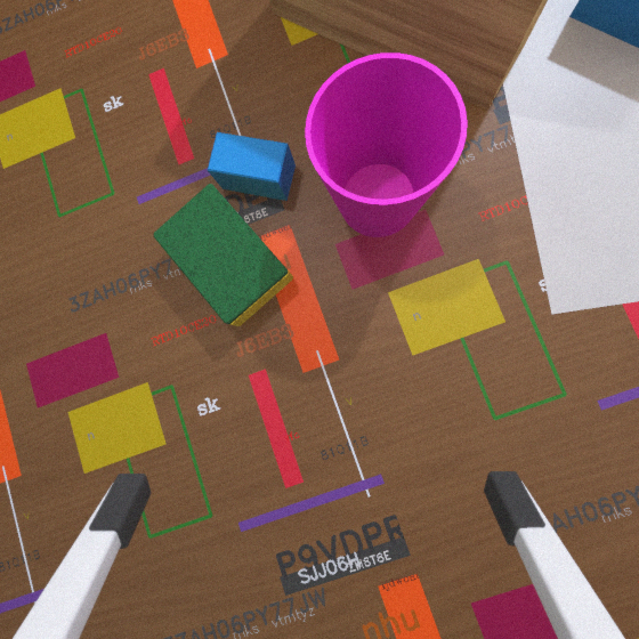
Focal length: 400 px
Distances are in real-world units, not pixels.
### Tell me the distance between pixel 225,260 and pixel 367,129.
roughly 13 centimeters

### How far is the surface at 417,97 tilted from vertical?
roughly 8°

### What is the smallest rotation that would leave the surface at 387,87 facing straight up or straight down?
roughly 82°

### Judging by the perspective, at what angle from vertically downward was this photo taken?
roughly 8°

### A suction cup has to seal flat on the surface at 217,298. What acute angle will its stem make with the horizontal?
roughly 90°

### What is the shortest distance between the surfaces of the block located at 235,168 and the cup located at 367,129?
roughly 4 centimeters

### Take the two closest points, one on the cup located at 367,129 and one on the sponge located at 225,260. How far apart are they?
roughly 5 centimeters

